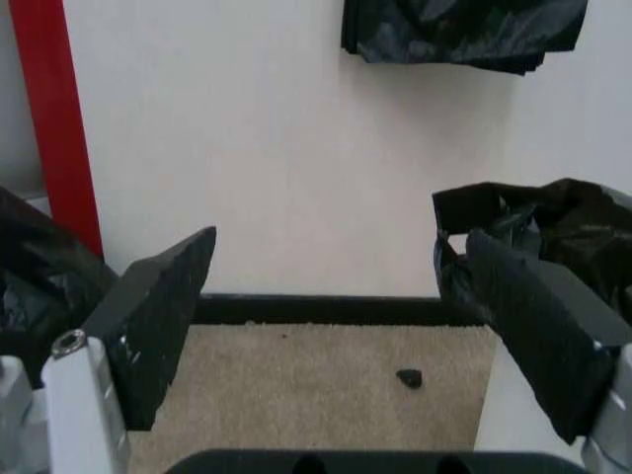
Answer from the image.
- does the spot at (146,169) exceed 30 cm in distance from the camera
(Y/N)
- Y
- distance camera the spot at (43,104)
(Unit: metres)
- 0.611 m, roughly.
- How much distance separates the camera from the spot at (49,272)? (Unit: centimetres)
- Somewhere near 44.9 cm.
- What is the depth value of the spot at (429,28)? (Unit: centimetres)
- 46.8 cm.
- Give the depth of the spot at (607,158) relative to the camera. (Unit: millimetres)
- Around 610 mm.
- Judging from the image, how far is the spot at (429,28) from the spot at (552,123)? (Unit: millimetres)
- About 299 mm, straight-line.
